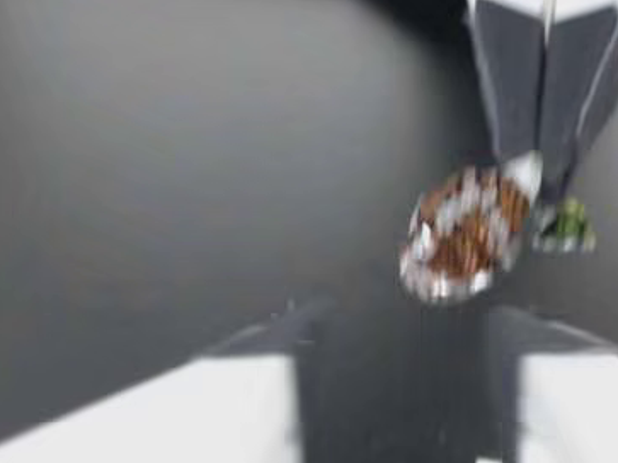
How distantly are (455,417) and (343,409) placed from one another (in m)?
0.04

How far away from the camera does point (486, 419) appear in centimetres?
37.3

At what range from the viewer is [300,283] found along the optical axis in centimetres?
42.3

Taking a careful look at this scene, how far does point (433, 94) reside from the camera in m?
0.52

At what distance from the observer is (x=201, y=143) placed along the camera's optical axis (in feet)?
1.60

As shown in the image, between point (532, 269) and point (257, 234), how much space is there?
0.365ft

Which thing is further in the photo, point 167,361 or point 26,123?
point 26,123

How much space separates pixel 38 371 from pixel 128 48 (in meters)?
0.21

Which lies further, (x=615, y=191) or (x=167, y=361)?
(x=615, y=191)

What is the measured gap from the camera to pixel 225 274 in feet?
1.40

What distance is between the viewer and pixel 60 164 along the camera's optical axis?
18.74 inches

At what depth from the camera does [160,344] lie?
1.306ft

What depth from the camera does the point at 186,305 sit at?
0.41 metres

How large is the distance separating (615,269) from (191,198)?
0.580 ft

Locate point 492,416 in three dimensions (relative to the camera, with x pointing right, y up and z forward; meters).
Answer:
(0.064, -0.065, 0.374)

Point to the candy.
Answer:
[462, 225]

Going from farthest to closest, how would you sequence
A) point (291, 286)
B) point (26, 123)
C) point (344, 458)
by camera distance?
point (26, 123) → point (291, 286) → point (344, 458)

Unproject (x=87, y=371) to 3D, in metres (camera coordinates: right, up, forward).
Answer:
(-0.077, -0.049, 0.389)
